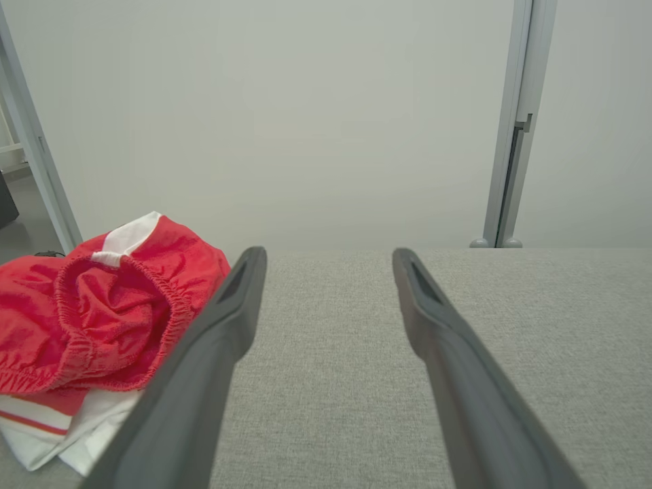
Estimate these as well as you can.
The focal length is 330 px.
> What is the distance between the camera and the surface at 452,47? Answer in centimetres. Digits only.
57.0
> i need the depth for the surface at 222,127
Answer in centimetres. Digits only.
68.7
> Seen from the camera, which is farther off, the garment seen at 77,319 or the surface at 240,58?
surface at 240,58
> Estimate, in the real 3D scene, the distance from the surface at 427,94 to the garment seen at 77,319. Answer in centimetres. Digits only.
62.1
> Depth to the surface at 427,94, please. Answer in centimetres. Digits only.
60.9
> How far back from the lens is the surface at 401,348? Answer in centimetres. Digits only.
27.9
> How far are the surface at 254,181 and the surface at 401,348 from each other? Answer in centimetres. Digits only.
55.2
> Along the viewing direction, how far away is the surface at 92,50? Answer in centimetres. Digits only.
64.7
